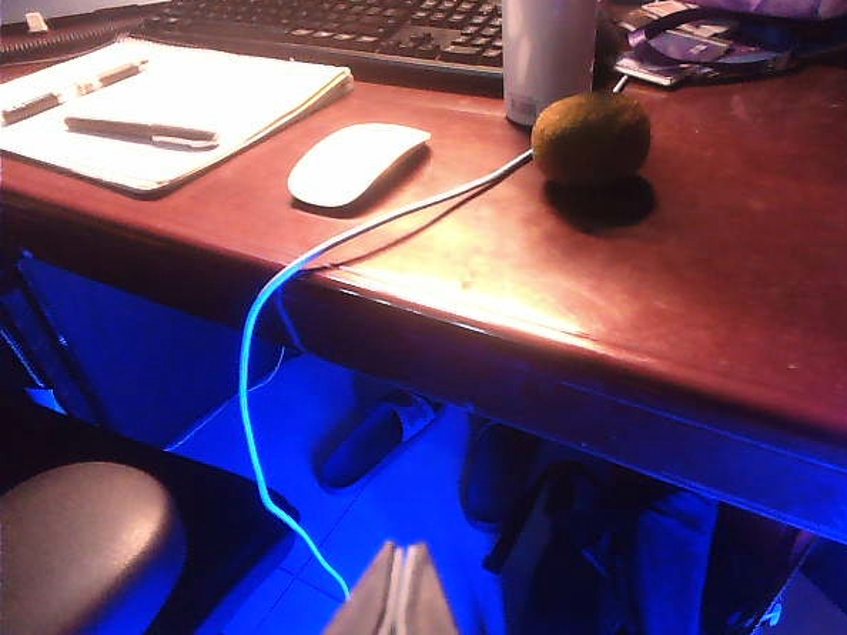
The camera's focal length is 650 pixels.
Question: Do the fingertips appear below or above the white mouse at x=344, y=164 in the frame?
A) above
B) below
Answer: B

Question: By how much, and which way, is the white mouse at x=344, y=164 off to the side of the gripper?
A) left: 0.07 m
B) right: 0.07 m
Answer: A

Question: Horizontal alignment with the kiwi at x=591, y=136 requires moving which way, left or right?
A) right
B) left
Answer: A

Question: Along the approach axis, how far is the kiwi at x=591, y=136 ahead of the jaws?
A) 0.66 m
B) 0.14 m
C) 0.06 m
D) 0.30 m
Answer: D

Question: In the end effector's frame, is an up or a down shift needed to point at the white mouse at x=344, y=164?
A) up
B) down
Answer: B

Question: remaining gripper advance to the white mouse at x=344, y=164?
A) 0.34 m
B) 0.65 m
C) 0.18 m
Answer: A

